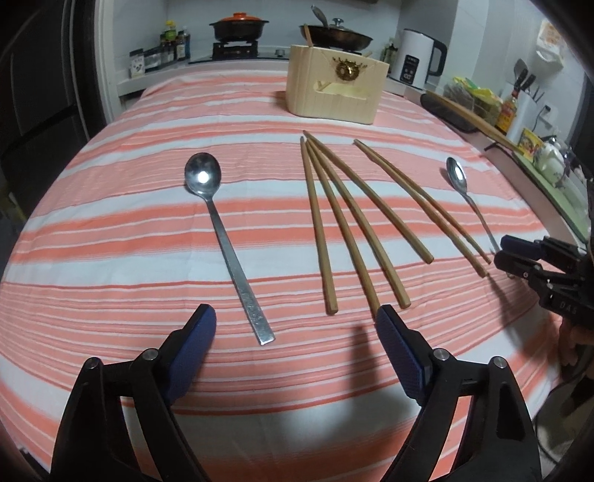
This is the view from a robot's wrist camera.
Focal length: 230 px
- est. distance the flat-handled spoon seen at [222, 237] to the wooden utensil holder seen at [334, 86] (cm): 30.8
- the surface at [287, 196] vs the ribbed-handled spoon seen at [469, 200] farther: ribbed-handled spoon seen at [469, 200]
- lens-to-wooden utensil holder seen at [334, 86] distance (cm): 30.1
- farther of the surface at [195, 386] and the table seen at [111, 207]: table seen at [111, 207]
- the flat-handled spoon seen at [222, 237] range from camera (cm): 16.2
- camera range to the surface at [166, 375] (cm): 6.1
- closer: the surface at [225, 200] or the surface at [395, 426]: surface at [395, 426]
